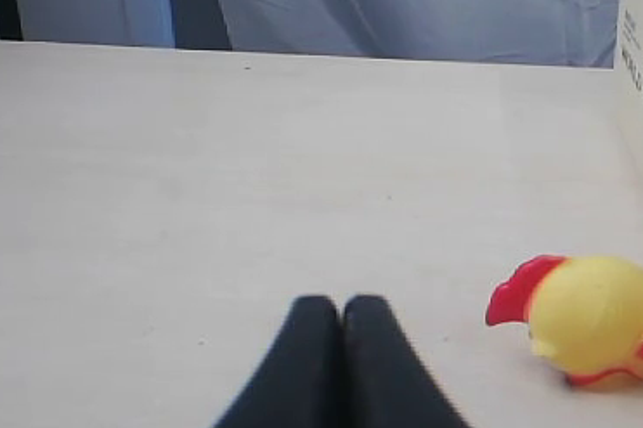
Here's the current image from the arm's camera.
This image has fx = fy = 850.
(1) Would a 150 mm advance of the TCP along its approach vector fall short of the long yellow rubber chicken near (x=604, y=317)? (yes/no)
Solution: Yes
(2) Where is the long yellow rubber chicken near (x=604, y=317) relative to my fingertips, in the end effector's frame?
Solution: 10.8 cm right; 12.4 cm down; 20.0 cm forward
